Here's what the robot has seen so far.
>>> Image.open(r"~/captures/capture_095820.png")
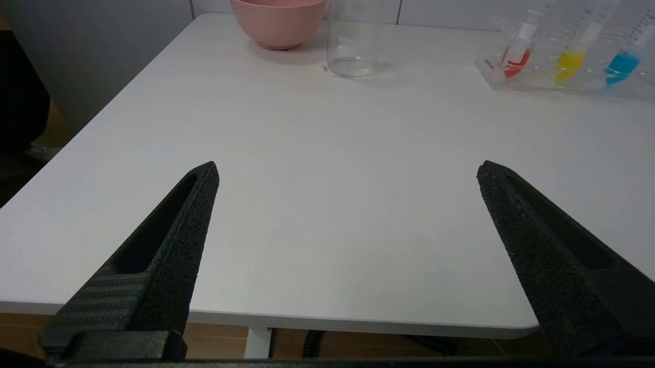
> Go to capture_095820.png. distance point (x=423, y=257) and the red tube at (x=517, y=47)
roughly 363 millimetres
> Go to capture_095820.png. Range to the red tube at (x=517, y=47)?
roughly 449 millimetres
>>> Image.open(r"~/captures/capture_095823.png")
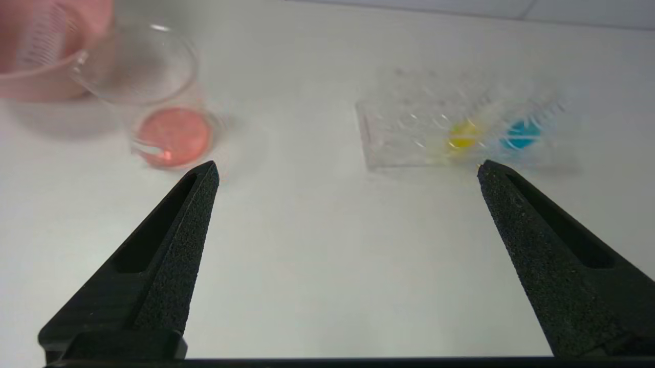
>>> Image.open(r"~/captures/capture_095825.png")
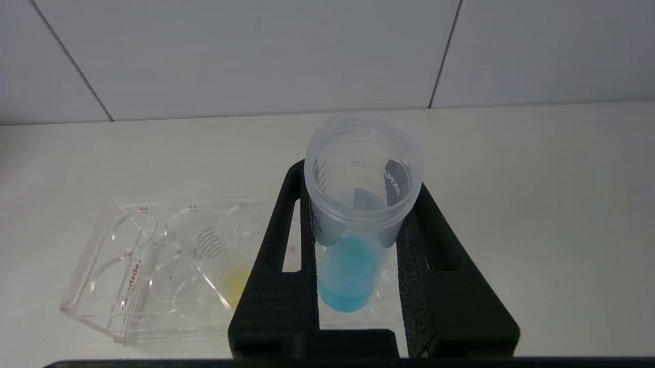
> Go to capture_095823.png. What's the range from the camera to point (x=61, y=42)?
roughly 319 millimetres
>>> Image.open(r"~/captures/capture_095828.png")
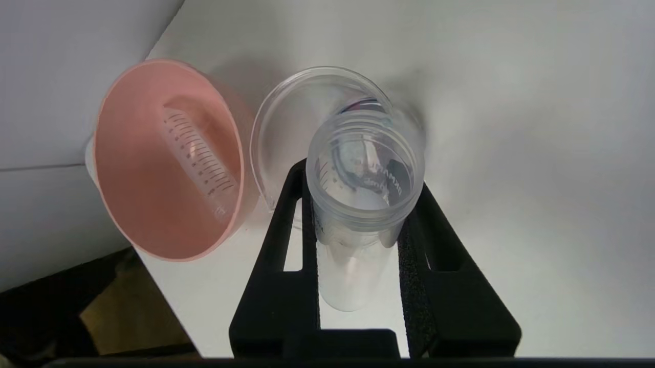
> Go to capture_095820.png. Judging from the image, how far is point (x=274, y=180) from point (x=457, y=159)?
roughly 190 millimetres
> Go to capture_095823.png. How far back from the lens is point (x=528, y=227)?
roughly 90 millimetres
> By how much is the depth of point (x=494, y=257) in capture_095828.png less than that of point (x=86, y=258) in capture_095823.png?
45 millimetres
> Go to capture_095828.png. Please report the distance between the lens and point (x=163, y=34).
roughly 324 millimetres
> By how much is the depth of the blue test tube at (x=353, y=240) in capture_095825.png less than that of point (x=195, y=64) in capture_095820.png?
365 millimetres
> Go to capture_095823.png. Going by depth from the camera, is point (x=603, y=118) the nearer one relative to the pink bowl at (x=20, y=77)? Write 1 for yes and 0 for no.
0
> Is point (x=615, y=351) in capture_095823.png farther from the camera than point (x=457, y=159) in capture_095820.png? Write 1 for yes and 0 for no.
0
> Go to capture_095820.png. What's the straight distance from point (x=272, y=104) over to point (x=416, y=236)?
roughly 236 millimetres
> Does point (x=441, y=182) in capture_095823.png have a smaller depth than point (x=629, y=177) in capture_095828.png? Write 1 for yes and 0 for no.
0
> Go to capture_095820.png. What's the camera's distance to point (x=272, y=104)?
roughly 402 millimetres
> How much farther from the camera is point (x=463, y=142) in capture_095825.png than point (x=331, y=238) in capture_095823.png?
65 millimetres
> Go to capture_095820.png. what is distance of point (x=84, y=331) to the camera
roughly 61 millimetres
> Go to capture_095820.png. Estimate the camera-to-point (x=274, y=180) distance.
roughly 310 millimetres
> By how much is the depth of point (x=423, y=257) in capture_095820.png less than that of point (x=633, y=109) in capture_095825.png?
174 millimetres
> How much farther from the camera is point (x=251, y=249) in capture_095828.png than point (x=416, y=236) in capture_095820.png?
51 millimetres
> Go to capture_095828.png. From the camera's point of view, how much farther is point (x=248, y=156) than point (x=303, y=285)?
roughly 147 millimetres
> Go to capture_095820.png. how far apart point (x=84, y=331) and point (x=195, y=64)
roughly 471 millimetres
